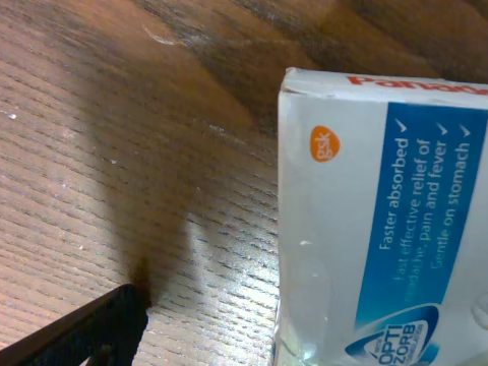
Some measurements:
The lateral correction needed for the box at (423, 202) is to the right.
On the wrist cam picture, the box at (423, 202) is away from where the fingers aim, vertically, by 4.8 centimetres up.
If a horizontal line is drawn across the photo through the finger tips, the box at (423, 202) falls above it.
